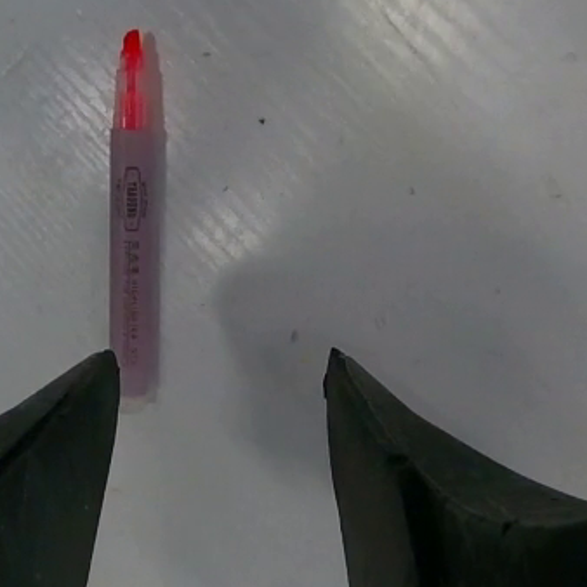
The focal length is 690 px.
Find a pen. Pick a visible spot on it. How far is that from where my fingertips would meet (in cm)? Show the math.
Where the fingertips would meet: at (218, 371), depth ~ 14.9 cm
Pen: at (134, 138), depth ~ 18.4 cm
Ahead = object depth - fingertip depth = 18.4 - 14.9 = 3.5 cm
Right of the fingertips ~ -2.4 cm
Down from the fingertips ~ -5.8 cm
Total distance = sqrt(ahead**2 + right**2 + down**2) = sqrt(3.5**2 + (-2.4)**2 + (-5.8)**2) = 7.2 cm
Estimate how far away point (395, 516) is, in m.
0.080
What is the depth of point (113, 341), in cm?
20.1
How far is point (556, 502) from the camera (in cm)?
7.3
